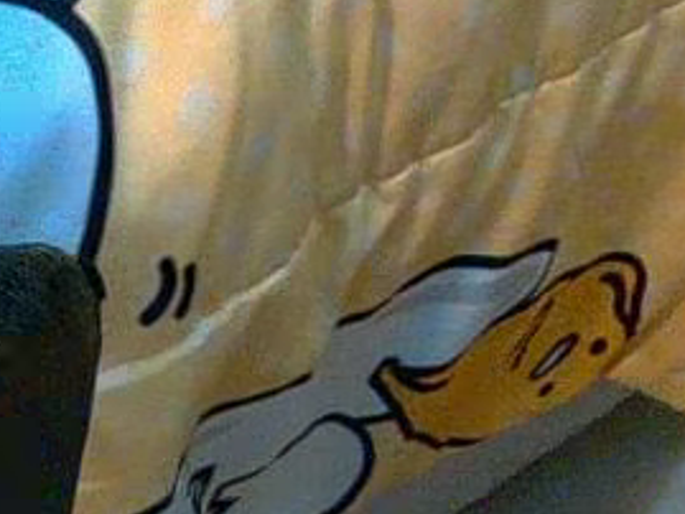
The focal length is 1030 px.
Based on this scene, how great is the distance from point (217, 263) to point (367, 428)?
175 mm

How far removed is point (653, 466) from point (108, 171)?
24.88 inches

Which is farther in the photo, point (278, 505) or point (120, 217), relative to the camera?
point (278, 505)

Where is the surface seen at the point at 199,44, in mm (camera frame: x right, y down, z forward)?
(-40, -59, 288)

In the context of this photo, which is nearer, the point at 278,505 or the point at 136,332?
the point at 136,332

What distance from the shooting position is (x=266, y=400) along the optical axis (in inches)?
14.34

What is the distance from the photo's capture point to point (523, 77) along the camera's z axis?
1.173 feet

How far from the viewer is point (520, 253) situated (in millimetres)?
419

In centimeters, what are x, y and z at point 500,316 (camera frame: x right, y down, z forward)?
(6.9, 2.6, 44.9)

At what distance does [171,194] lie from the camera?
0.953 feet

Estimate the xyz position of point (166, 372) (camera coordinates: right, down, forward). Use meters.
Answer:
(-0.052, 0.034, 0.313)

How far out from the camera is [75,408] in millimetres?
97

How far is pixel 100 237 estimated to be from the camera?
287mm

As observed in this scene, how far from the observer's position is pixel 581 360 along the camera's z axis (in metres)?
0.52

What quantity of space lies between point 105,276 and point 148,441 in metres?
0.06

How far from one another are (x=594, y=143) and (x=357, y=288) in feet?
0.37

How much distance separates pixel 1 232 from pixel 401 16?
135mm

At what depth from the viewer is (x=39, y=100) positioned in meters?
0.28

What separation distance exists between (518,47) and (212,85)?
0.12m

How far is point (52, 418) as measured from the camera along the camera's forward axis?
90mm
